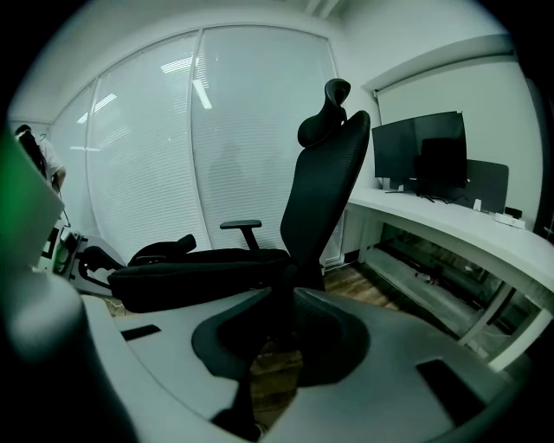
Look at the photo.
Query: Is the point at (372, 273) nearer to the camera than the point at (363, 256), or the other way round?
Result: The point at (372, 273).
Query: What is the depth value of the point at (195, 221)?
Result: 35.1 inches.
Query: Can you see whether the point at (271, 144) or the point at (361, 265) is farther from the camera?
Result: The point at (361, 265).
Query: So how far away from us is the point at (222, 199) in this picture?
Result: 35.5 inches.
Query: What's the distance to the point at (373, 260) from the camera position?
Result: 51.4 inches.
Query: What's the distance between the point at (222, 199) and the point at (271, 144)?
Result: 20.9 inches.
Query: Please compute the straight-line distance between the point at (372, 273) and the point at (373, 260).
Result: 7.5 inches.
